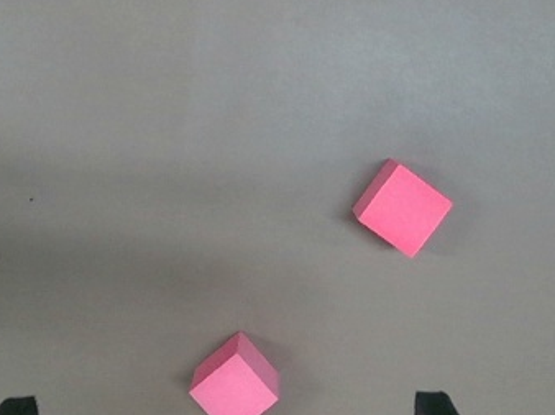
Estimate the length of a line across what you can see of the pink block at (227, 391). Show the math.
True size ≈ 7.2 cm
Endpoints: (206, 410), (265, 359)
Size in pixels = √((265 - 206)² + (410 - 359)²) = 78 px
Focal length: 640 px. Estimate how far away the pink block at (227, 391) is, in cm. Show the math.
Distance from the camera = focal length × true size / size in pixels = 640 × 7.2 / 78 = 59.1 cm
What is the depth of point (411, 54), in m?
0.60
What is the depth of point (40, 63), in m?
0.61
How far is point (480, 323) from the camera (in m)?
0.62
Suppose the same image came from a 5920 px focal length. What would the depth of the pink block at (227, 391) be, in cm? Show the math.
Distance from the camera = focal length × true size / size in pixels = 5920 × 7.2 / 78 = 546.5 cm
